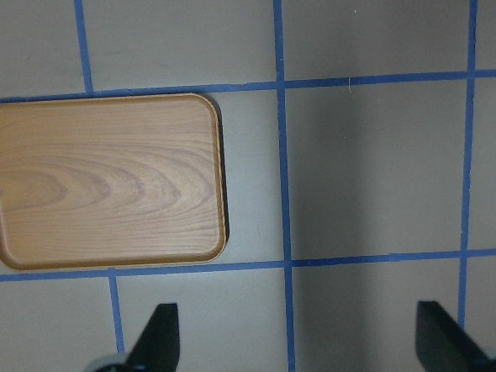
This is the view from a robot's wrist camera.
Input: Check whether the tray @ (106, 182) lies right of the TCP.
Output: No
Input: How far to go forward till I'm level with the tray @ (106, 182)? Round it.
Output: About 14 inches
